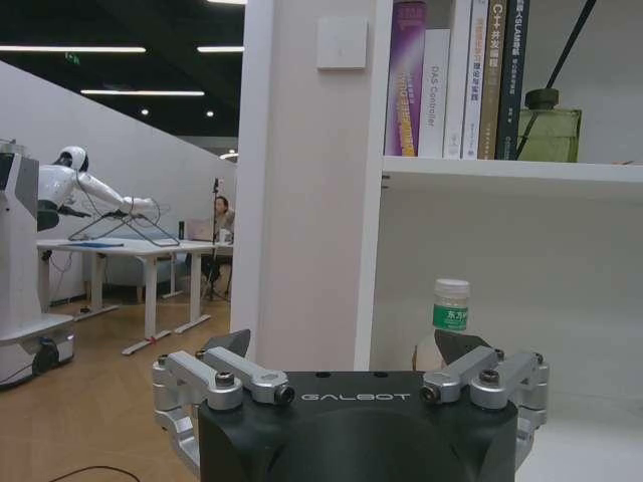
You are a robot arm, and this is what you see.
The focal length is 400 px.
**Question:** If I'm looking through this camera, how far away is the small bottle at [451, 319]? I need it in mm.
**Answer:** The small bottle at [451, 319] sits 465 mm from the camera.

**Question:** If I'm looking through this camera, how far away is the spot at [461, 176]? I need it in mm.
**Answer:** The spot at [461, 176] sits 454 mm from the camera.

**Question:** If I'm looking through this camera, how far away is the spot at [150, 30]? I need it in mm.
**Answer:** The spot at [150, 30] sits 5531 mm from the camera.

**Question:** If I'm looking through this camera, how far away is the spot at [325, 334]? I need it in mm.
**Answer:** The spot at [325, 334] sits 729 mm from the camera.

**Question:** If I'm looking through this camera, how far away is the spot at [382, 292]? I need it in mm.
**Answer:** The spot at [382, 292] sits 697 mm from the camera.

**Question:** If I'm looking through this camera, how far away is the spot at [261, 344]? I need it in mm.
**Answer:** The spot at [261, 344] sits 748 mm from the camera.

